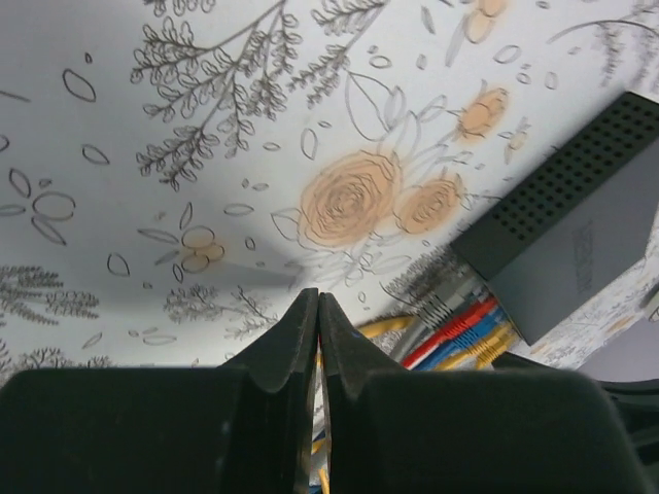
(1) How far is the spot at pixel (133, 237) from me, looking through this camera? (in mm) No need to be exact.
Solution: 107
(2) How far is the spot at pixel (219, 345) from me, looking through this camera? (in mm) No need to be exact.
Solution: 158
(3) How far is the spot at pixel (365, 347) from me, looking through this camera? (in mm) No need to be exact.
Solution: 90
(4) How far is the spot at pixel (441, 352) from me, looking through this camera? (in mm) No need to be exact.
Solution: 243
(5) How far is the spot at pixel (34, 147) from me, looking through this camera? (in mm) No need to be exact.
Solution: 82
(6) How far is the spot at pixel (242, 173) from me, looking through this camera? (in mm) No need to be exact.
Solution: 110
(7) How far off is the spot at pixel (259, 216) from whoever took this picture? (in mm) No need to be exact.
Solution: 123
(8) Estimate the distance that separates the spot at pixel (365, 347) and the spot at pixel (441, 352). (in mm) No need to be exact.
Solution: 170
